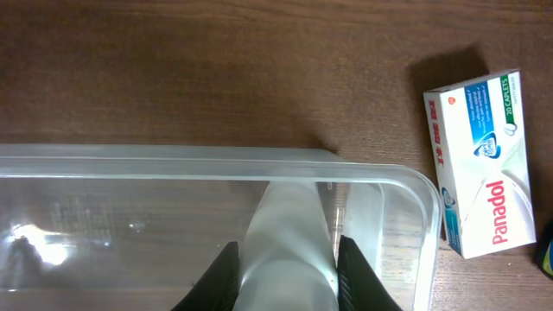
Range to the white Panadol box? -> 182 millimetres
